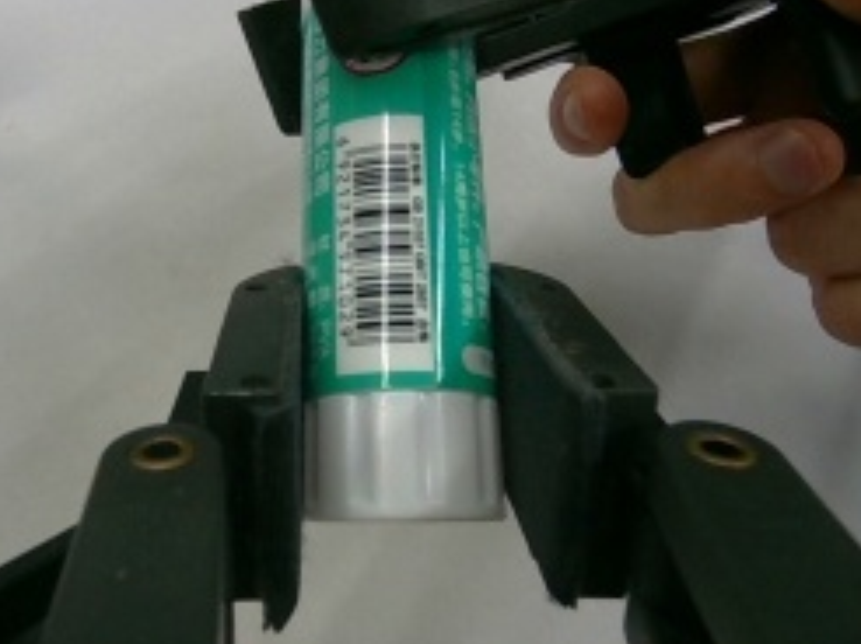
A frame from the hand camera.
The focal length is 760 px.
width across the glue stick: 0.019 m
est. length of the glue stick: 0.050 m
the glue stick range from camera: 0.075 m
